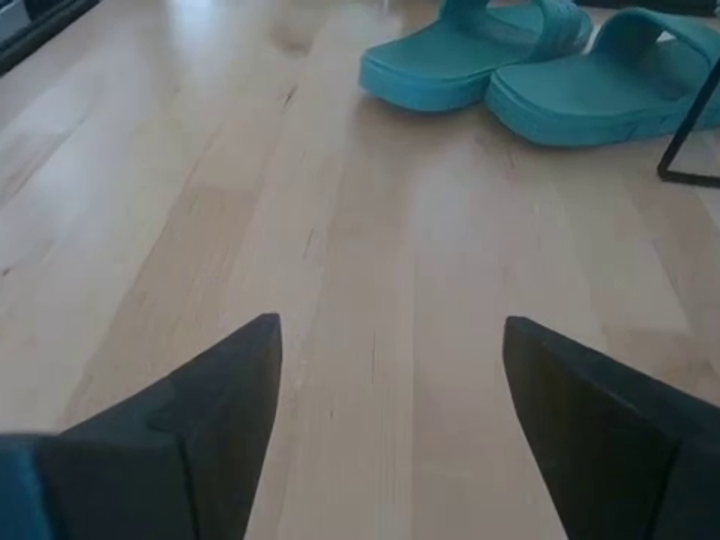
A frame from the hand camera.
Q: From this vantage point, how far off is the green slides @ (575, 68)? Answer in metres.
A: The distance between the lens and the green slides @ (575, 68) is 0.380 m.
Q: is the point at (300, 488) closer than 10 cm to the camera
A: no
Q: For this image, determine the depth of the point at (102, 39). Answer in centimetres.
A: The point at (102, 39) sits 44.8 cm from the camera.
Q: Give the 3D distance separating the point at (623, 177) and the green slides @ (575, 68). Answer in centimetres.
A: The Euclidean distance from the point at (623, 177) to the green slides @ (575, 68) measures 10.3 cm.
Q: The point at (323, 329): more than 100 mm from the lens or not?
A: yes
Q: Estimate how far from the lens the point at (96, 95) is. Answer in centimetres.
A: Along the camera's viewing axis, the point at (96, 95) is 37.7 cm out.
